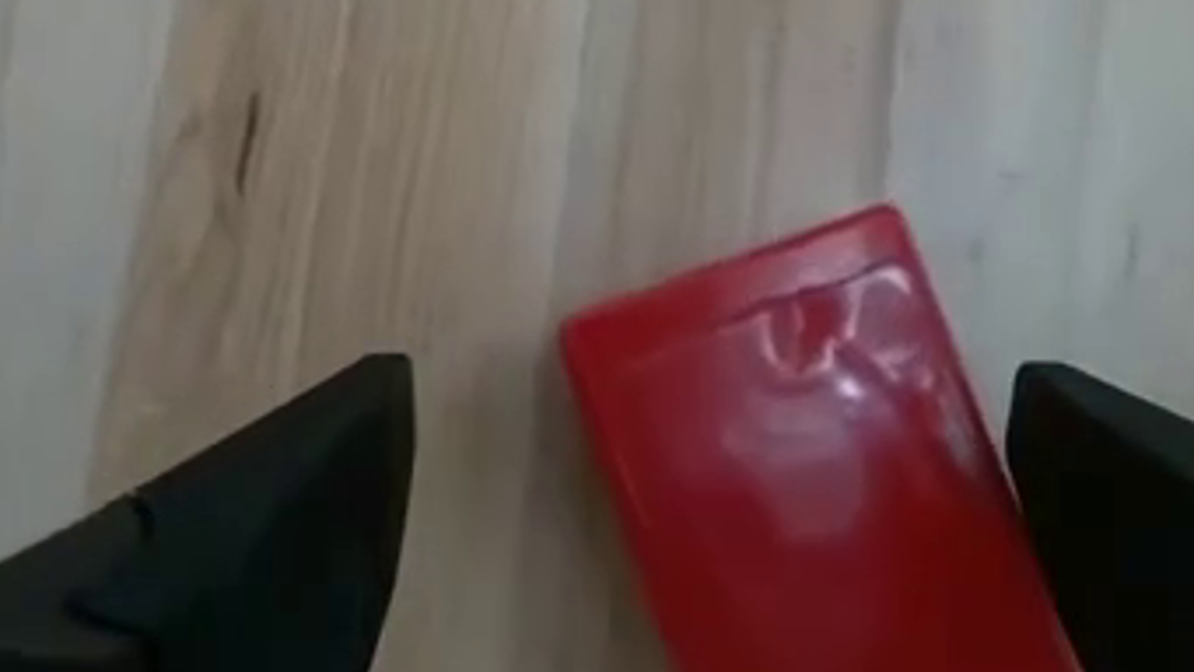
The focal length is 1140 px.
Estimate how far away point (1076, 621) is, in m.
0.09
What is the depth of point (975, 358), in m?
0.12
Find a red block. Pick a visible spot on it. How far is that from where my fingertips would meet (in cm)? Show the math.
Where the fingertips would meet: at (723, 406), depth ≈ 10.9 cm
Red block: at (838, 519), depth ≈ 10.2 cm
Ahead = object depth − fingertip depth = 10.2 − 10.9 = -0.7 cm
Right of the fingertips ≈ 1.0 cm
Down from the fingertips ≈ 0.9 cm
Straight-line distance = √(ahead² + right² + down²) = √((-0.7)² + 1.0² + 0.9²) = 1.5 cm
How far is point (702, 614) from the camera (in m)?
0.10
